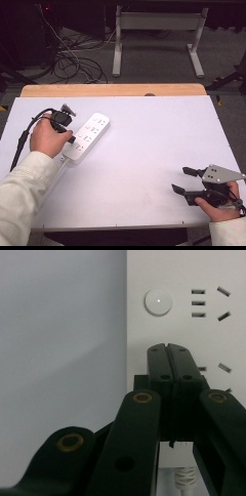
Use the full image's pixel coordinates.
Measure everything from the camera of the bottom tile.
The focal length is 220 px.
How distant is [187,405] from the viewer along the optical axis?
78mm

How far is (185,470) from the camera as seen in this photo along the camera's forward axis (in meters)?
0.124

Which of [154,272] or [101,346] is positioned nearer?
[154,272]

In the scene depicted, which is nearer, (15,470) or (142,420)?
(142,420)

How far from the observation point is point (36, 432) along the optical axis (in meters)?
0.150

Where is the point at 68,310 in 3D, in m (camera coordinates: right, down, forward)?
(-0.036, -0.042, 0.152)

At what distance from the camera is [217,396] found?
2.89 inches

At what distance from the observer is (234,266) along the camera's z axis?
0.118 metres

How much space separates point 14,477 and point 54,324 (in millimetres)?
101

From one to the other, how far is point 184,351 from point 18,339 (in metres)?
0.111

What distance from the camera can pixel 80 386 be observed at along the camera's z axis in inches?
5.90

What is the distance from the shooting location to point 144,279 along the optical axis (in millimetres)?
121

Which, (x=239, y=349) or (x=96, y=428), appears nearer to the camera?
(x=239, y=349)

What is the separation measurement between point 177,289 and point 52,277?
8.6 cm

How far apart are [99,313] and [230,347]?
0.086 metres

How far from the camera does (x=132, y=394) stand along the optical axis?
0.077 meters

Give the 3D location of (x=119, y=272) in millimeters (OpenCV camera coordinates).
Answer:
(-2, -67, 151)
